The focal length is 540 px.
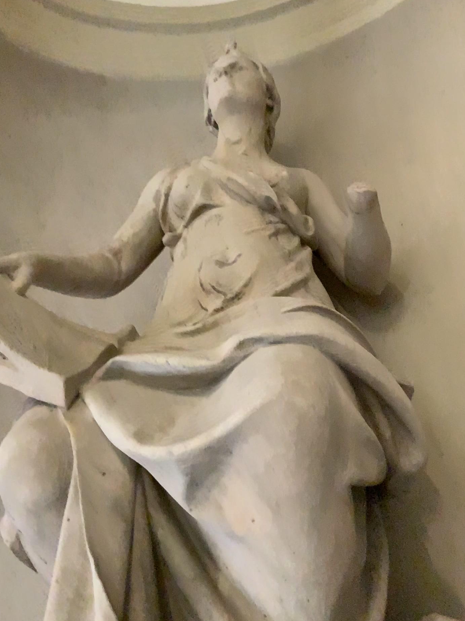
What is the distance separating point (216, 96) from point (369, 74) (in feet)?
3.42

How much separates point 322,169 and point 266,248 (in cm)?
116

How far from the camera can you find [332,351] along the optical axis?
1.23m

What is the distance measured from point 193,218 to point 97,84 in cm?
184

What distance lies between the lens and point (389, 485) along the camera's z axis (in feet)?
5.46

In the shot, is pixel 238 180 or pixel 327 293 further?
pixel 327 293

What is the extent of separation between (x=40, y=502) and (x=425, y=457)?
1411mm

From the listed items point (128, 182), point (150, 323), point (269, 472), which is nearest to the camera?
point (269, 472)

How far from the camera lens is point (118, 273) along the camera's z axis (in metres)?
2.22

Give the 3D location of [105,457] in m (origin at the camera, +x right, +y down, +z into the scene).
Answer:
(-0.29, 0.34, 1.23)

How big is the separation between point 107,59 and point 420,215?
2.33m

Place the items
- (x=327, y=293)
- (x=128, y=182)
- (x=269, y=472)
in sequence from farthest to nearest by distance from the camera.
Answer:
(x=128, y=182) → (x=327, y=293) → (x=269, y=472)

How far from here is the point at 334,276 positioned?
2396mm

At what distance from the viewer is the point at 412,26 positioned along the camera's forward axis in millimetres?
2941

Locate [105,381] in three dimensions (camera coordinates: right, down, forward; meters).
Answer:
(-0.33, 0.19, 1.41)

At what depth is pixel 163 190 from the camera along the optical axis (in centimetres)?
234

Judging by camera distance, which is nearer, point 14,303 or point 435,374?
point 14,303

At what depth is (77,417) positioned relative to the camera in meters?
1.30

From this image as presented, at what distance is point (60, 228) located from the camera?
2.94m

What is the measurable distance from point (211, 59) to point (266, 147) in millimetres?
1040

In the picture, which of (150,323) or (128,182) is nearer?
(150,323)

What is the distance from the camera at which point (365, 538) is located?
1321 millimetres

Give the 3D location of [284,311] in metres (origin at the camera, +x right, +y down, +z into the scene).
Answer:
(0.14, 0.00, 1.49)
